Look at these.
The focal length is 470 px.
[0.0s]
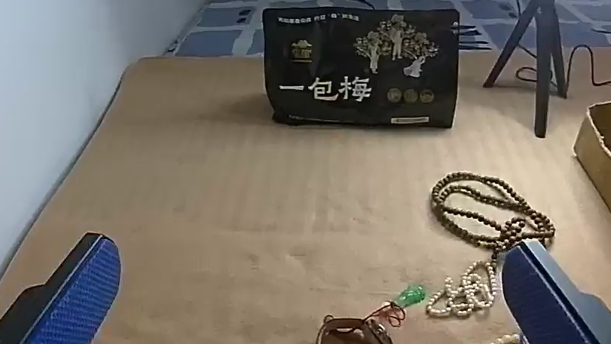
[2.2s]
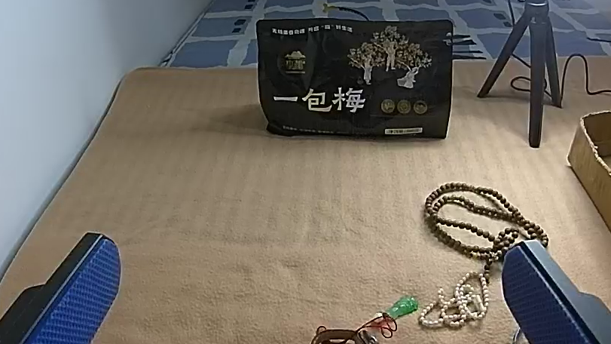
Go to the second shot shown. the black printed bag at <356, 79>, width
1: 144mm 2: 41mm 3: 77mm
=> 1
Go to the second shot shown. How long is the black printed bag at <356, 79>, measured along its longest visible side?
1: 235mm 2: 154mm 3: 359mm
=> 1
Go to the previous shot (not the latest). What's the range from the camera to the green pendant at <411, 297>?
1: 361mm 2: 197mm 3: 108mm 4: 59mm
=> 1
